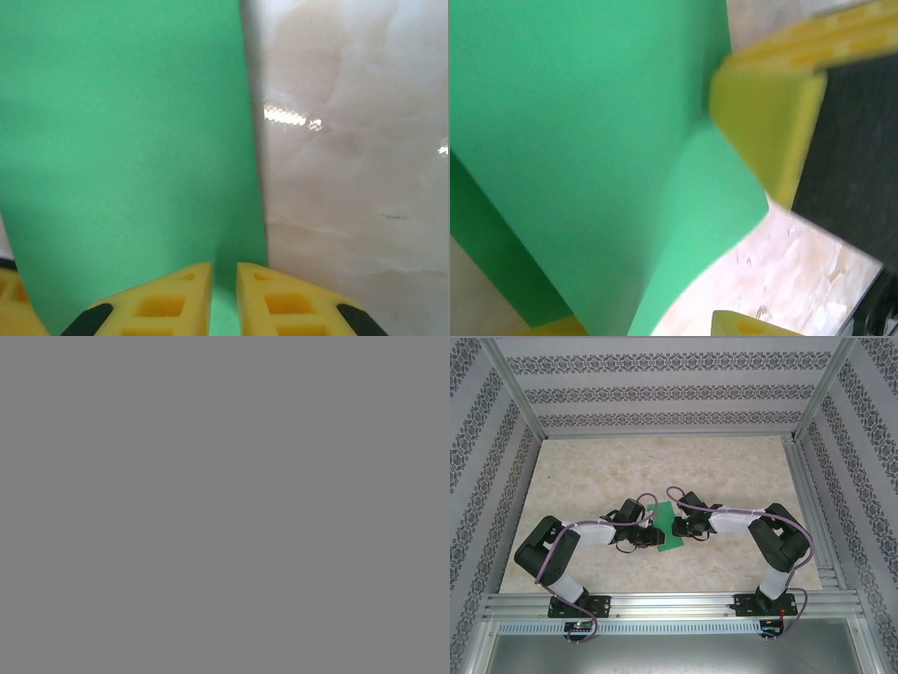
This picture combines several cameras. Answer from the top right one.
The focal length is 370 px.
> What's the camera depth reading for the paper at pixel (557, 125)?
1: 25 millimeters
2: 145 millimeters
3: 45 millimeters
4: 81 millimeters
4
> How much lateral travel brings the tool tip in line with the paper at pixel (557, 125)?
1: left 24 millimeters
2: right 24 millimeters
1
